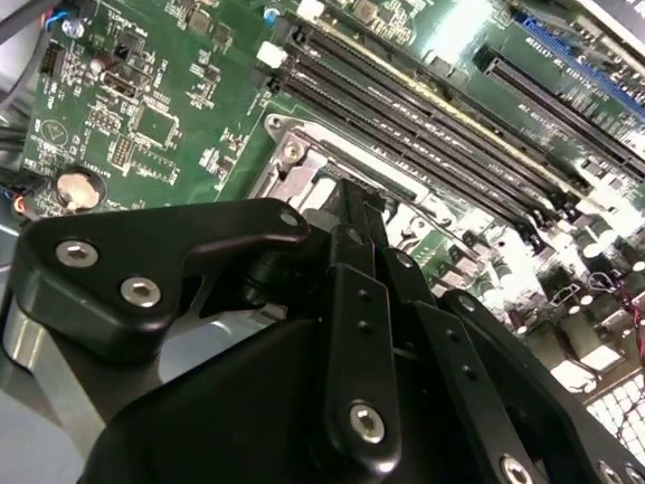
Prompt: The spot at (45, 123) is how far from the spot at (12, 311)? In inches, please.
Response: Roughly 6.3 inches.

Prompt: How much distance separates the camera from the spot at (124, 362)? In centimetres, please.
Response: Around 7.0 centimetres.

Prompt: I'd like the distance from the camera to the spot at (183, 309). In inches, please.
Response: Its depth is about 3.6 inches.

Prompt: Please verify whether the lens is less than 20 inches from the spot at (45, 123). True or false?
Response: True

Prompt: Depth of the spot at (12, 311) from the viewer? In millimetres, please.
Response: That's 72 millimetres.

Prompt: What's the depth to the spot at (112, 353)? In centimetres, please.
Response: Its depth is about 6.9 centimetres.

